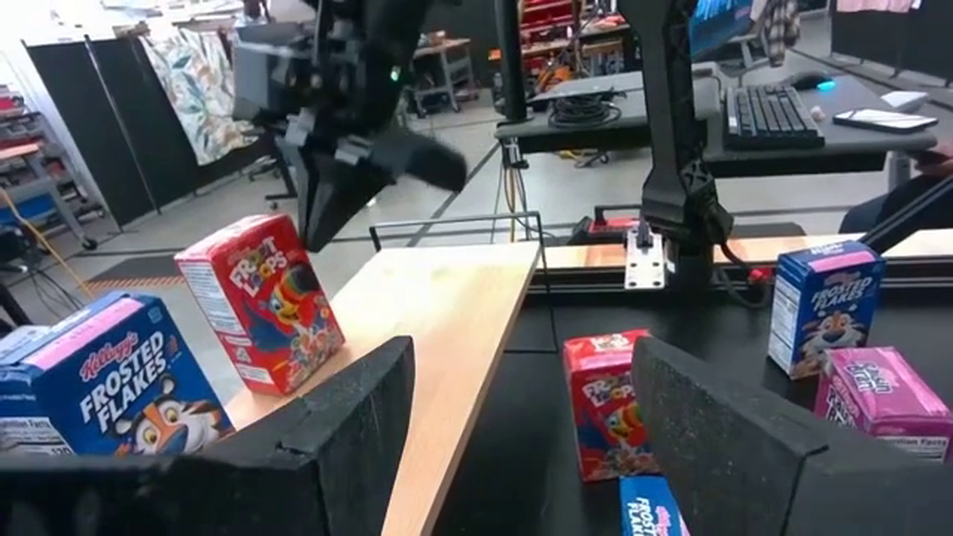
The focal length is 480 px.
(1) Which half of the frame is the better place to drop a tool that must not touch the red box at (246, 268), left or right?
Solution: Right
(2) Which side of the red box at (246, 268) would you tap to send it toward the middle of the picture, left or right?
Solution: Left
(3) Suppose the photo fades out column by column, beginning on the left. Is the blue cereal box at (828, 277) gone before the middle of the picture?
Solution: No
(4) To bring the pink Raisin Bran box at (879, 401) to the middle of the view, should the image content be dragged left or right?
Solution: Left
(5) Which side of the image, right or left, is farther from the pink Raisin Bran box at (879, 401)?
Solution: Left
